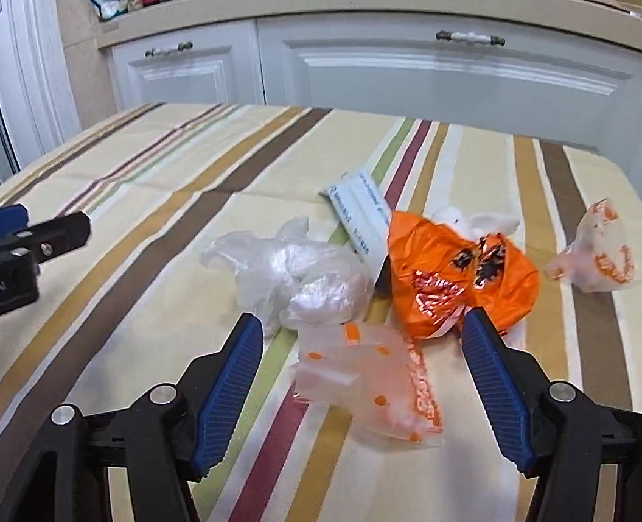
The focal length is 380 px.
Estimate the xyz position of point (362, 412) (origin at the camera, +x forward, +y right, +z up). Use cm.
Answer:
(13.2, 1.4, -5.7)

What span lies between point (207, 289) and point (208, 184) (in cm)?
13.6

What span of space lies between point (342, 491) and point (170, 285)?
0.160m

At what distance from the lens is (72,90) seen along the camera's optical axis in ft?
2.053

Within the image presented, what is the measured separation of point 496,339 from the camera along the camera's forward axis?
3.79 inches

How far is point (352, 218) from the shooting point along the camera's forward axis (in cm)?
22.6

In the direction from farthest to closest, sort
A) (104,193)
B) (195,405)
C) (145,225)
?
(104,193) > (145,225) > (195,405)

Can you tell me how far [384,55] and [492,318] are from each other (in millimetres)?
572

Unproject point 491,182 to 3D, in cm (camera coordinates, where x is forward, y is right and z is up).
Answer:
(28.9, 14.4, 6.5)

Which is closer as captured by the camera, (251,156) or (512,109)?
(251,156)

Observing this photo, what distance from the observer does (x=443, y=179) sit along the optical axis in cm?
29.6

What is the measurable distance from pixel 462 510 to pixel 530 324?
4.21 inches

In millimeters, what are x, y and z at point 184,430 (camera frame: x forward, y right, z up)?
(75, -32, -39)

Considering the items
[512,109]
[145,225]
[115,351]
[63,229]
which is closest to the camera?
[63,229]

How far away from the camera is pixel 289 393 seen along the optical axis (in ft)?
0.542

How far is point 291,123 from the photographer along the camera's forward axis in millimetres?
420

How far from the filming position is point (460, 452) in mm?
133

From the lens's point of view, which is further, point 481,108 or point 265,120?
point 481,108

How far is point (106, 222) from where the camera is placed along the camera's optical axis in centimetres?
29.0

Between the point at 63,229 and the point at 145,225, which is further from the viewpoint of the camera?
the point at 145,225

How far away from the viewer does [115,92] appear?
2.432 ft

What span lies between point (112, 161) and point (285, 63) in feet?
1.277

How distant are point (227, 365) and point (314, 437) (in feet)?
0.240
